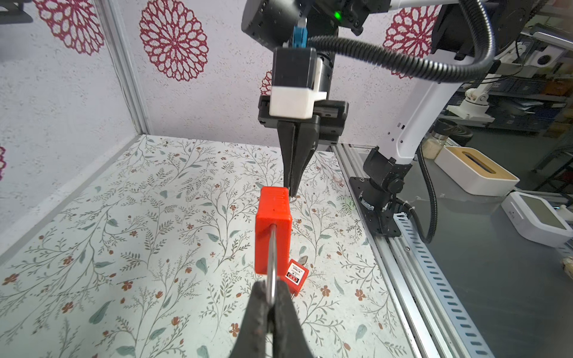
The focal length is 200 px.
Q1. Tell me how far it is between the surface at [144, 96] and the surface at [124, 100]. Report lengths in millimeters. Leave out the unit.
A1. 65

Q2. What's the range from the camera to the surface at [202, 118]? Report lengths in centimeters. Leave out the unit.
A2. 76.3

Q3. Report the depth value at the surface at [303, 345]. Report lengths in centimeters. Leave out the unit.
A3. 5.8

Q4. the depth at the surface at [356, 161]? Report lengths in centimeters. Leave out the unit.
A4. 70.6

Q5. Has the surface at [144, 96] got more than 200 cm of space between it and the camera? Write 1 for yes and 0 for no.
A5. 0

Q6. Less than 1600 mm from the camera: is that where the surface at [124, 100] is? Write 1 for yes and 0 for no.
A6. 1

